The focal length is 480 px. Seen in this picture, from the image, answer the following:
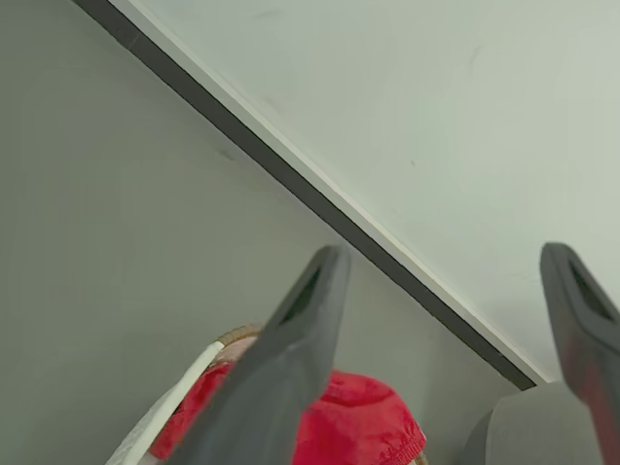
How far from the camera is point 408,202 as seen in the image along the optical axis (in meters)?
0.77

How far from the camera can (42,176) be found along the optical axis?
0.60m

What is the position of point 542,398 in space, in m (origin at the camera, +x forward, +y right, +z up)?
(0.630, 0.329, -0.242)

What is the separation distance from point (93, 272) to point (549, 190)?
1.964 feet

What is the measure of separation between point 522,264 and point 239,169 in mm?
490

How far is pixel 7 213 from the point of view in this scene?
0.56 m

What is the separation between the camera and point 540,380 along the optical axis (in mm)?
921

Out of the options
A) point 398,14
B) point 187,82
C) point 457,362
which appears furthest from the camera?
point 457,362

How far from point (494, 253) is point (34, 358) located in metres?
0.62

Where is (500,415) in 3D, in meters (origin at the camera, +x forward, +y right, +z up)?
(0.669, 0.280, -0.276)

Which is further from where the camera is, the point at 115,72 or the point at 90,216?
the point at 115,72

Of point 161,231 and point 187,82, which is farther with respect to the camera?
point 187,82

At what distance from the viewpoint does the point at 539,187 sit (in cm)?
66.3

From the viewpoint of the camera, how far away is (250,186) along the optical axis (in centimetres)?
77.9

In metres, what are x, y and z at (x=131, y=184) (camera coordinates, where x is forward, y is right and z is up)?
(0.660, -0.215, 0.061)

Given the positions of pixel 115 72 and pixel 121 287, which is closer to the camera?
pixel 121 287

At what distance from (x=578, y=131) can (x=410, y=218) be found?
30.3cm

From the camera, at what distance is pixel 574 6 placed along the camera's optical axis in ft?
1.64

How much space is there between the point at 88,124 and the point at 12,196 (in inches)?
5.47

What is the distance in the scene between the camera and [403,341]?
2.701 ft

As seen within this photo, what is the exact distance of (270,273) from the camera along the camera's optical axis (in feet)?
2.36

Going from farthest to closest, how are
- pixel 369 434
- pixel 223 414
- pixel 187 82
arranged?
pixel 187 82 → pixel 369 434 → pixel 223 414

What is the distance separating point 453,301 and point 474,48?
0.47m
